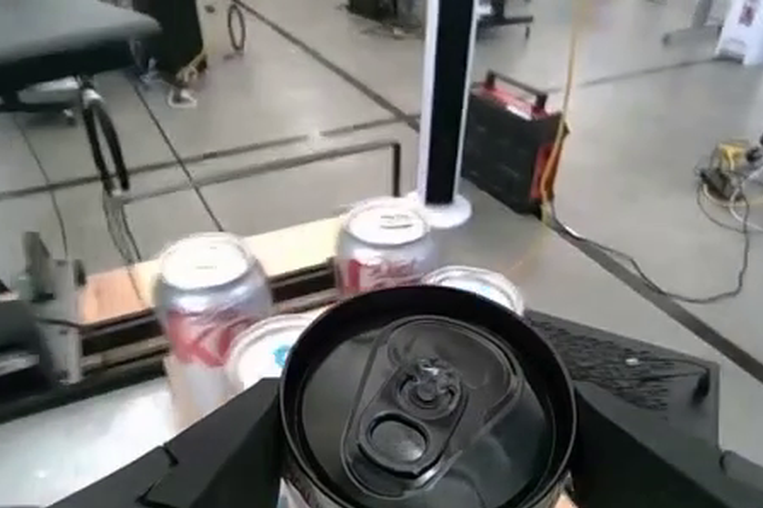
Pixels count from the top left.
[request] From the camera's view, which side of the white can at [463, 273] faces away from the silver can at [214, 295], left or right, so a sideways reach there won't hit the silver can at [214, 295]?
[A] left [B] right
[reply] B
[request] Suppose the image is a map with north at the bottom. Is the black-topped can at [429, 403] north of the silver can at [214, 295]?
[A] yes [B] no
[reply] A
[request] Would a gripper moving from the black-topped can at [429, 403] to the silver can at [214, 295] need to go rightward in the frame?
[A] no [B] yes
[reply] A
[request] Pushing a blind up over this picture from the bottom, which disappears first: the silver can at [214, 295] or the black-topped can at [429, 403]?
[A] the black-topped can [B] the silver can
[reply] A
[request] A rope from the camera is just long enough to reach the black-topped can at [429, 403]. Would it reach the white can at [463, 273] too?
[A] yes [B] no
[reply] B
